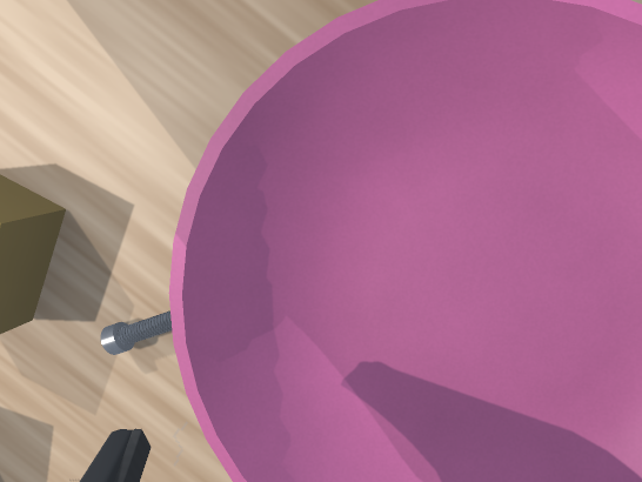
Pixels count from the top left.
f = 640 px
Operator: Which one's closer to my fingers, the bolt at column 133, row 333 or the bowl at column 508, row 278?
Robot: The closer one is the bowl.
Operator: After a 2 centimeters push forward along its pointing axis, is the end effector still shy of the spot at pixel column 381, row 481? Write 1 for yes and 0 for no.
Robot: 0
Operator: which way to nudge the arm for the spot at pixel column 247, row 307, left or right
Robot: Left, judging by the image.
Operator: how far left or right do the fingers have to go to be in line with the spot at pixel column 381, row 481
Robot: 0.7 centimeters to the left, more or less.
Operator: What is the depth gap between the gripper fingertips and the spot at pixel column 247, row 307, along the approach direction only?
Robot: Close to 3.1 centimeters.
